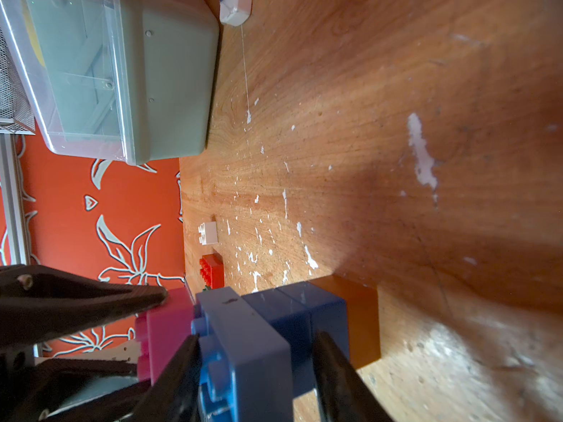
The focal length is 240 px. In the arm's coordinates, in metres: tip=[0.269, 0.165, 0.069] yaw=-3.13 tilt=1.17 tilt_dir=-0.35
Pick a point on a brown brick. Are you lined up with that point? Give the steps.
Brown brick: at (362, 319)
Spot straight below the gripper: (331, 324)
Gap right in the picture ≈ 0.004 m
Gap up in the picture ≈ 0.001 m
Picture right, in the arm's axes = (cos(yaw), sin(yaw)) = (cos(-3.13), sin(-3.13)) = (-1.000, -0.012)
Picture up, in the arm's axes = (-sin(yaw), cos(yaw)) = (0.012, -1.000)
Move = gap right × picture right + gap up × picture up = 0.004 × (-1.000, -0.012) + 0.001 × (0.012, -1.000) = (-0.004, -0.001) m
Goal = tip + move = (0.269, 0.165) + (-0.004, -0.001) = (0.265, 0.164) m
Length of the move = √((-0.004)² + (-0.001)²) = 0.004 m
Lined up (within 0.02 m)? 0.004 < 0.02, so yes
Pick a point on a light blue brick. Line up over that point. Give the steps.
Light blue brick: at (245, 364)
Spot straight below the gripper: (331, 324)
Gap right in the picture ≈ 0.020 m, ignoring height (the point only appears left of the landing spot because of the viewpoint)
Gap up in the picture ≈ 0.013 m, ignoring height (the point only appears below the landing spot because of the viewpoint)
Picture right, in the arm's axes = (cos(yaw), sin(yaw)) = (cos(-3.13), sin(-3.13)) = (-1.000, -0.012)
Picture up, in the arm's axes = (-sin(yaw), cos(yaw)) = (0.012, -1.000)
Move = gap right × picture right + gap up × picture up = 0.020 × (-1.000, -0.012) + 0.013 × (0.012, -1.000) = (-0.020, -0.013) m
Goal = tip + move = (0.269, 0.165) + (-0.020, -0.013) = (0.249, 0.152) m
Length of the move = √((-0.020)² + (-0.013)²) = 0.024 m
Already lined up (within 0.02 m)? 0.024 ≥ 0.02, so no
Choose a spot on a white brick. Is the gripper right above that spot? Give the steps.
White brick: at (207, 233)
Spot straight below the gripper: (331, 324)
Gap right in the picture ≈ -0.287 m
Gap up in the picture ≈ -0.022 m, ignoring height (the point only appears above the landing spot because of the viewpoint)
Picture right, in the arm's axes = (cos(yaw), sin(yaw)) = (cos(-3.13), sin(-3.13)) = (-1.000, -0.012)
Picture up, in the arm's axes = (-sin(yaw), cos(yaw)) = (0.012, -1.000)
Move = gap right × picture right + gap up × picture up = -0.287 × (-1.000, -0.012) + (-0.022) × (0.012, -1.000) = (0.287, 0.025) m
Goal = tip + move = (0.269, 0.165) + (0.287, 0.025) = (0.556, 0.190) m
Length of the move = √(0.287² + 0.025²) = 0.288 m
Lined up (within 0.02 m)? 0.288 ≥ 0.02, so no
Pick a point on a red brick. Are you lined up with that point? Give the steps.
Red brick: at (213, 270)
Spot straight below the gripper: (331, 324)
Gap right in the picture ≈ -0.259 m
Gap up in the picture ≈ -0.067 m, ignoring height (the point only appears above the landing spot because of the viewpoint)
Picture right, in the arm's axes = (cos(yaw), sin(yaw)) = (cos(-3.13), sin(-3.13)) = (-1.000, -0.012)
Picture up, in the arm's axes = (-sin(yaw), cos(yaw)) = (0.012, -1.000)
Move = gap right × picture right + gap up × picture up = -0.259 × (-1.000, -0.012) + (-0.067) × (0.012, -1.000) = (0.258, 0.070) m
Goal = tip + move = (0.269, 0.165) + (0.258, 0.070) = (0.527, 0.235) m
Length of the move = √(0.258² + 0.070²) = 0.267 m
Lined up (within 0.02 m)? 0.267 ≥ 0.02, so no
